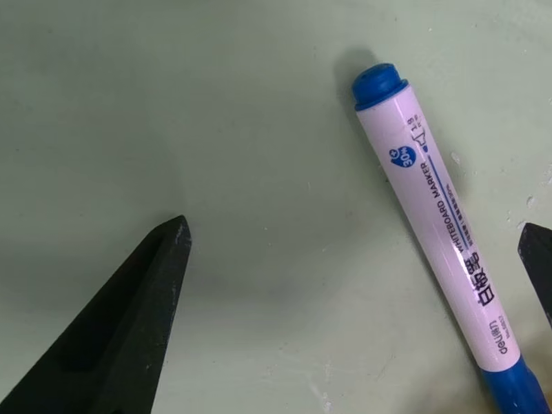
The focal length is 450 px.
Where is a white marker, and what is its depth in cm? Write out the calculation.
Location: (446, 249)
Edge pixels: (429, 264), (475, 244)
Apparent size = √((475 - 429)² + (264 - 244)²) = 50 px
True size ≈ 1.5 cm
Depth = focal length × true size / apparent size = 450 × 1.5 / 50 = 13.5 cm
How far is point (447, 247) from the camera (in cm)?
13.4
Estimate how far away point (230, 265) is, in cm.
13.2
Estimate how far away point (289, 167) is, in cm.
12.9
